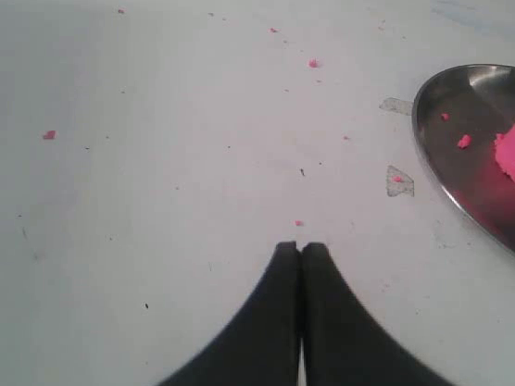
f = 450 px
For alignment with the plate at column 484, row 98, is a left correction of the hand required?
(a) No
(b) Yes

a

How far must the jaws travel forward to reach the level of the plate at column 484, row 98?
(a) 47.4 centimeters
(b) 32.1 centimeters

b

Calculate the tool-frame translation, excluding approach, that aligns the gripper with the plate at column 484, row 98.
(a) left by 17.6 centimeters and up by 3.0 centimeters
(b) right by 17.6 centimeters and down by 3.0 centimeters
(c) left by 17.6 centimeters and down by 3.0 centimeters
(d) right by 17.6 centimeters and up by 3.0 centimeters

b

